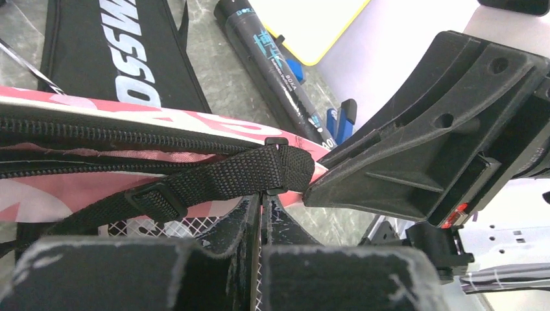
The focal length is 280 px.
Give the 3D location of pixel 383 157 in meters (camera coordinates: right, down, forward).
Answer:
(0.057, 0.000, 0.146)

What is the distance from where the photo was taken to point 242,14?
46.9 cm

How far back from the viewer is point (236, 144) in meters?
0.123

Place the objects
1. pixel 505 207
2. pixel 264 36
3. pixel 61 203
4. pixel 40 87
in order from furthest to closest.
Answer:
pixel 264 36 → pixel 505 207 → pixel 40 87 → pixel 61 203

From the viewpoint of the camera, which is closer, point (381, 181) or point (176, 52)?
point (381, 181)

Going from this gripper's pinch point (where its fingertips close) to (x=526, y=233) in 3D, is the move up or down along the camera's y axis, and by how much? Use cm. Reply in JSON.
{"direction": "down", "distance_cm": 8.3}

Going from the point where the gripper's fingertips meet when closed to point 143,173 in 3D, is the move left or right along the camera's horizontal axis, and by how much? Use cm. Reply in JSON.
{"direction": "left", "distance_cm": 5.2}

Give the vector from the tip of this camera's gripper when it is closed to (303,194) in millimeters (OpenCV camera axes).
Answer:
(22, 3, 2)

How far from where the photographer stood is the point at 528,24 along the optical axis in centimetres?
14.0

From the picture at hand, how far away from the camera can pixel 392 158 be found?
0.153 metres

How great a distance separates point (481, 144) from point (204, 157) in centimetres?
13.9

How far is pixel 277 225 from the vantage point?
0.295 ft

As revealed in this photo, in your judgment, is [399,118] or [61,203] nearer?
[61,203]

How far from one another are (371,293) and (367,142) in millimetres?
134

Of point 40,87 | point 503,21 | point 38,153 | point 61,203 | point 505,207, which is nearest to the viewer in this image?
point 38,153

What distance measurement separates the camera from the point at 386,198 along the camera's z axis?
170 mm

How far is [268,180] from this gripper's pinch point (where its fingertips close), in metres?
0.025

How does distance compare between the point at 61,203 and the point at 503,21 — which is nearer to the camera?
the point at 61,203

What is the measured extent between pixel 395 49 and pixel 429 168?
55.6cm

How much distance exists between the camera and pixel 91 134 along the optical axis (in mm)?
99

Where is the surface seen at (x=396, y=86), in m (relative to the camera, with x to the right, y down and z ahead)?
(0.287, -0.166, 0.653)

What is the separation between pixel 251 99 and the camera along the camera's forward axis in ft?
1.588

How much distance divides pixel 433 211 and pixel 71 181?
192mm

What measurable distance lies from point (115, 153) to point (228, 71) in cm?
39.0

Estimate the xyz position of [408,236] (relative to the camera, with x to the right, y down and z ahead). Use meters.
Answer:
(0.214, 0.127, 0.442)

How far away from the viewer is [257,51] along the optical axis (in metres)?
0.465

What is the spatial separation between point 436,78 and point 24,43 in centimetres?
38.5
